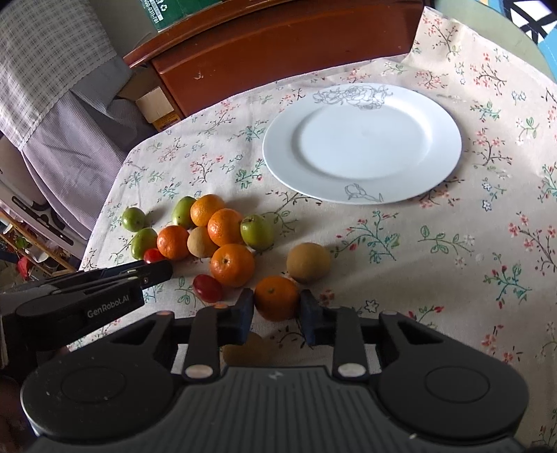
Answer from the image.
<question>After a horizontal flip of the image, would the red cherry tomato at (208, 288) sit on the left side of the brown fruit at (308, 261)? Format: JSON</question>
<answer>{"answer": "no"}</answer>
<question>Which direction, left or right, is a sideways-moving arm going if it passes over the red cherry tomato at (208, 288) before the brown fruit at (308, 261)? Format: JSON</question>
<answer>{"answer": "right"}</answer>
